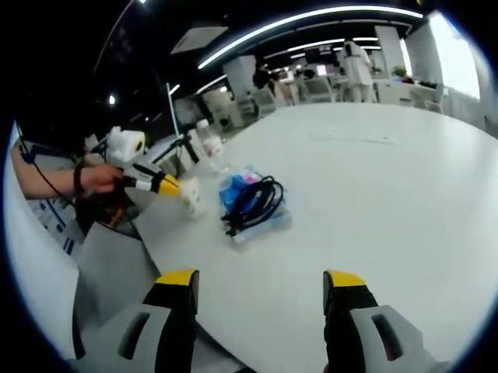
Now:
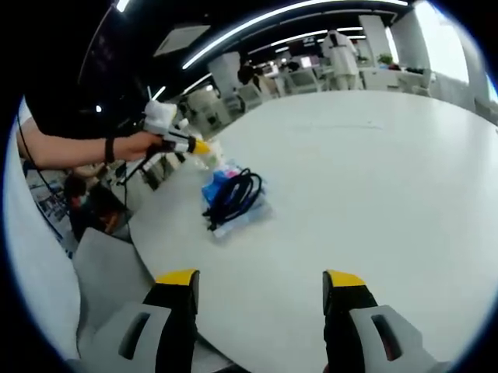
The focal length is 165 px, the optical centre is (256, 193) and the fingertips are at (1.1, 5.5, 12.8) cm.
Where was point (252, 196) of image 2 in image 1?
[274, 204]
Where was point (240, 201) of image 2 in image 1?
[261, 209]
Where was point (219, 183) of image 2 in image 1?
[238, 187]
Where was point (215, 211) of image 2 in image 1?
[234, 217]
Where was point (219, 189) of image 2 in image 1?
[238, 194]
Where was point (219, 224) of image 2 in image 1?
[238, 230]
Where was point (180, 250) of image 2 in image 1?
[194, 252]
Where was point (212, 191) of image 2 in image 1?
[230, 195]
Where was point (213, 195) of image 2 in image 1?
[232, 200]
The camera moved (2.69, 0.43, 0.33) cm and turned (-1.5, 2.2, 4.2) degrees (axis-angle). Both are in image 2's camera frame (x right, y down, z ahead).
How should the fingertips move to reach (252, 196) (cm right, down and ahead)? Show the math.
Match in image 1: (274, 204)
Lens distortion: small
Corrected for the turn = (274, 204) rotated by (1.5, -2.2, -4.2) degrees = (268, 199)
Disparity in x = 268 - 252 = 16 px
Pixels from centre = 268 - 256 = 12 px
Depth = (focal length · move right - pixels from centre · move ahead) / disparity = (165 · 2.69 - 12 · 0.33) / 16 = (443.85 - 3.96) / 16 = 439.89 / 16 = 27.5 cm
Right of the camera ≈ -0.5 cm
Down from the camera ≈ 0.6 cm
Offset = (right, down, depth) - fingertips = (-0.5, 0.6, 27.5) - (1.1, 5.5, 12.8) = (-1.6, -4.9, 14.7) cm
Between the fingers? no
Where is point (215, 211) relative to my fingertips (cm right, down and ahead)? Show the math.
Match in image 1: (234, 217)
Lens distortion: too large to triangulate
Depth ≈ 28.6 cm
Right of the camera ≈ -7.3 cm
Down from the camera ≈ 3.3 cm
Offset = (right, down, depth) - fingertips = (-7.3, 3.3, 28.6) - (1.1, 5.5, 12.8) = (-8.4, -2.2, 15.8) cm
Between the fingers? no
